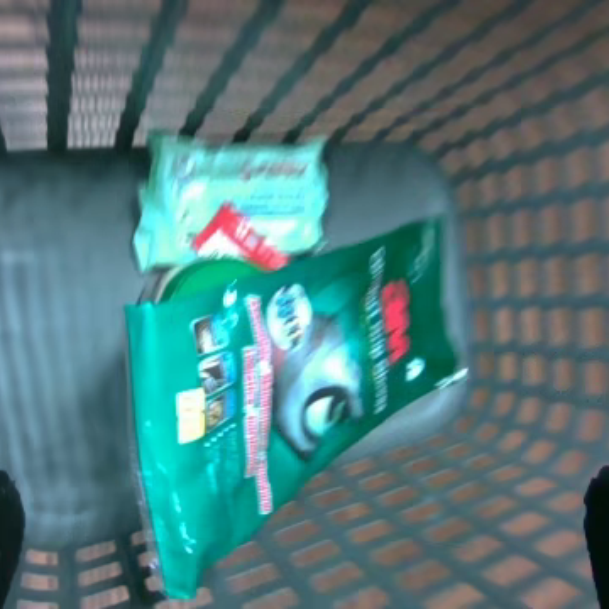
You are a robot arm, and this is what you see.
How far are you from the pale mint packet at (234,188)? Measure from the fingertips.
Approx. 26.2 centimeters
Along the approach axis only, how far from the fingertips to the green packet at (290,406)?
Approx. 16.4 centimeters
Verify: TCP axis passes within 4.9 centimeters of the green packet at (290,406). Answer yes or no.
No
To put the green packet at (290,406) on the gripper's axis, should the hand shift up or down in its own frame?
Down
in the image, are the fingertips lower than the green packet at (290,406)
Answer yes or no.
Yes
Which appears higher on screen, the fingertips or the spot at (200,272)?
The spot at (200,272)
